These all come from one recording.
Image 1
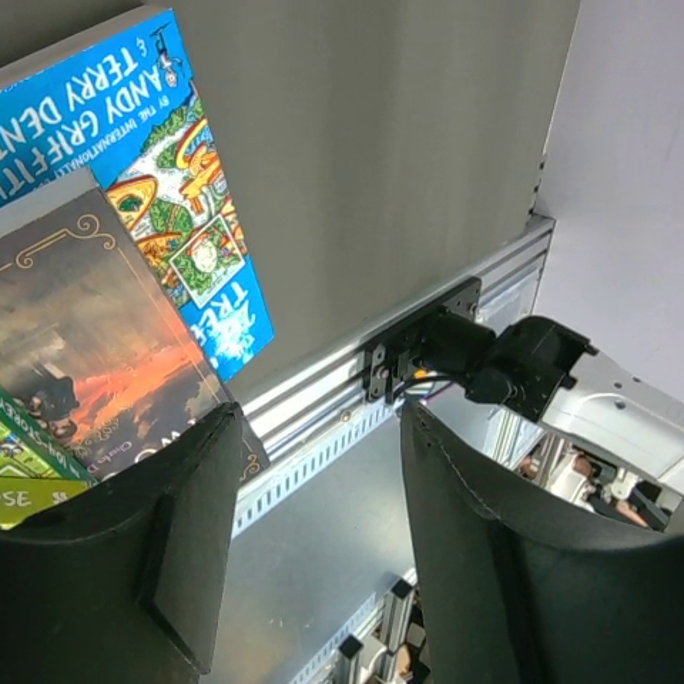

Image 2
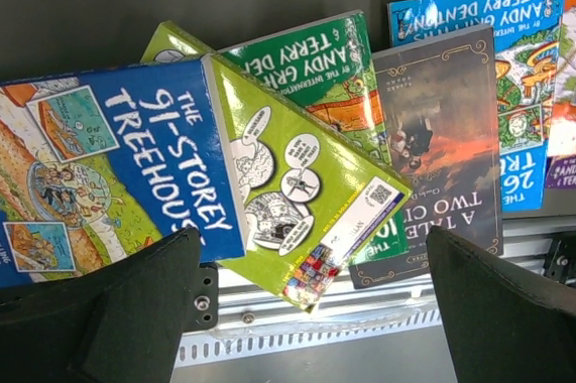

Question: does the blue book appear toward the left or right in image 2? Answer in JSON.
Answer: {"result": "right"}

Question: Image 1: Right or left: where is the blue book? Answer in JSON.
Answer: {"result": "left"}

